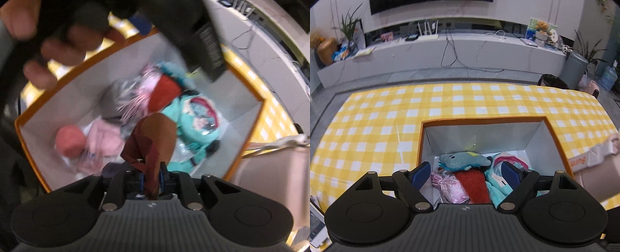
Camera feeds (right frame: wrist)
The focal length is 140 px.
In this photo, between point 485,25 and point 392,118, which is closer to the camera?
point 392,118

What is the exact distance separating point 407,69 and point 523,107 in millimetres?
1268

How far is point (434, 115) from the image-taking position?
0.32 meters

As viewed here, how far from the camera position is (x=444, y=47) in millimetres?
1122

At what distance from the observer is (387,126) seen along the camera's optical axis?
0.29 meters

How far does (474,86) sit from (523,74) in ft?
3.77

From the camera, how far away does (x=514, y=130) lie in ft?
0.76

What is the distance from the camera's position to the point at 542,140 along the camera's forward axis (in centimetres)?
22.3

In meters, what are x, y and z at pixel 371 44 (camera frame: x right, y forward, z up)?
(-1.092, 1.189, 0.979)

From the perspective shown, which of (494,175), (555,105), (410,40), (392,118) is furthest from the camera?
(410,40)

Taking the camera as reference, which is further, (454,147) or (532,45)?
(532,45)

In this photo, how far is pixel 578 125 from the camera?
318 mm

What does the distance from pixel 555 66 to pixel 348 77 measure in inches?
92.21

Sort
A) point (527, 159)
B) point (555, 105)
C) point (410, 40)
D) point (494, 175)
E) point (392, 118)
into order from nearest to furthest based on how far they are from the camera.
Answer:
point (494, 175) → point (527, 159) → point (392, 118) → point (555, 105) → point (410, 40)

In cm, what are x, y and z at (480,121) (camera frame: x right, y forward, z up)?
(2.2, 21.0, 1.1)

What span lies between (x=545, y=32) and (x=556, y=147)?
1.54 meters

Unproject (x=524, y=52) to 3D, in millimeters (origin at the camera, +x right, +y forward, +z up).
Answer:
(570, 1164, 750)

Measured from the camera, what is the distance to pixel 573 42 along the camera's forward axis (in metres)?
1.20

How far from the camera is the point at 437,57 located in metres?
1.19

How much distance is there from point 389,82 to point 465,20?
3.134 ft

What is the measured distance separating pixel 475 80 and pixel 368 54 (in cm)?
110.1

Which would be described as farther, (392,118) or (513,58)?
(513,58)

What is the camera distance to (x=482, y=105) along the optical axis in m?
0.34
